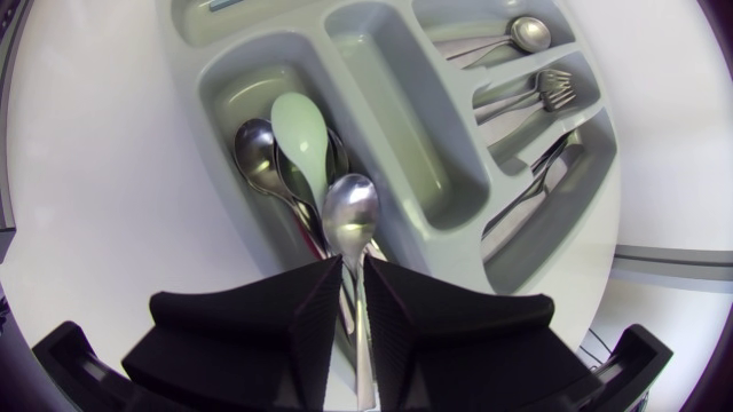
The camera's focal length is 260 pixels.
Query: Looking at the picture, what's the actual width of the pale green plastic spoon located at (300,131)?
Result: 20 mm.
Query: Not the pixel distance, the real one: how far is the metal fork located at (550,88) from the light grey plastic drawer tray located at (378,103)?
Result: 204 mm.
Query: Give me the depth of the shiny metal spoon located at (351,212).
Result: 108 mm.
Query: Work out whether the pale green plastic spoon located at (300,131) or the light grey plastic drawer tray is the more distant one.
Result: The light grey plastic drawer tray.
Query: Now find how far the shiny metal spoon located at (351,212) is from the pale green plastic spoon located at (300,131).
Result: 42 mm.
